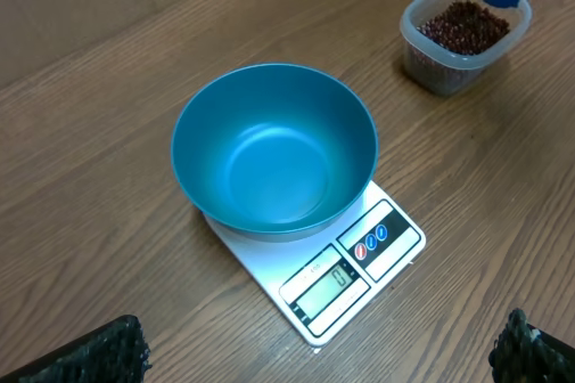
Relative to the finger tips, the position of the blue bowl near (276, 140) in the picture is higher.
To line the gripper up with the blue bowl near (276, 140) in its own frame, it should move 0.052 m left and 0.033 m down.
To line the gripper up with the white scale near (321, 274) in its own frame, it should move 0.005 m left and 0.132 m down.
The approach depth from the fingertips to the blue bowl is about 0.294 m.
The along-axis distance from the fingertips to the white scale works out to 0.206 m.
